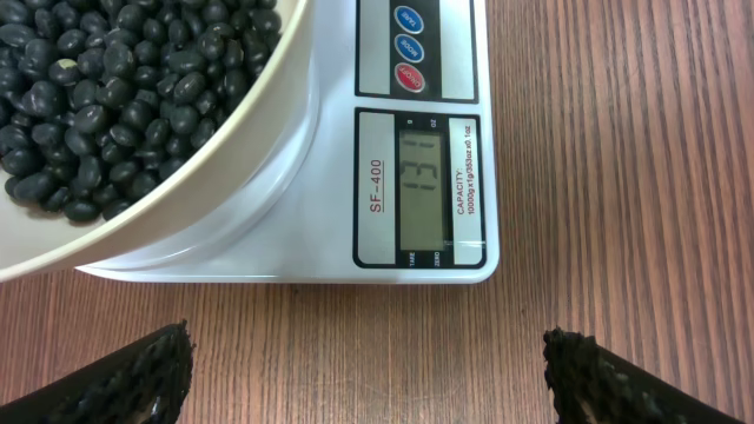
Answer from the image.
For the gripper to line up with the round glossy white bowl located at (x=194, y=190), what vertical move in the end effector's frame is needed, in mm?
41mm up

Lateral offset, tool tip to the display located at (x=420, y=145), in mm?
19mm right

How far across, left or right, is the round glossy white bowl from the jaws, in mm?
37mm left

